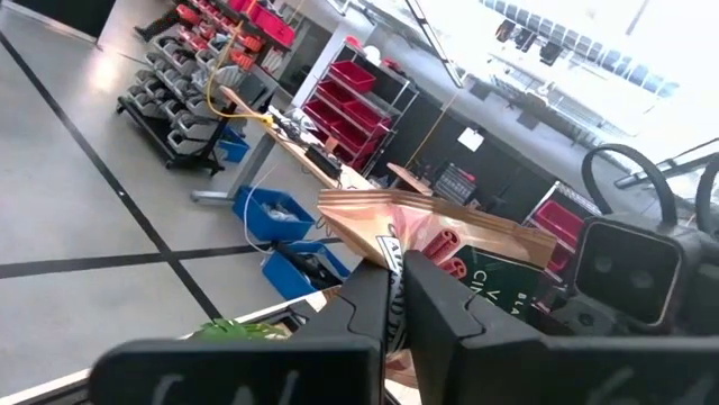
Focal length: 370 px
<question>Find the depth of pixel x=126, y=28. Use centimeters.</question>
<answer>~424.3 cm</answer>
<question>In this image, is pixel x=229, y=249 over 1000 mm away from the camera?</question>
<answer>yes</answer>
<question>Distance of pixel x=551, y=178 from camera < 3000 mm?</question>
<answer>no</answer>
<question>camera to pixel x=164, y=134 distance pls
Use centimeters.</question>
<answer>~289.8 cm</answer>
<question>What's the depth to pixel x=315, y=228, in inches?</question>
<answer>~133.2 in</answer>
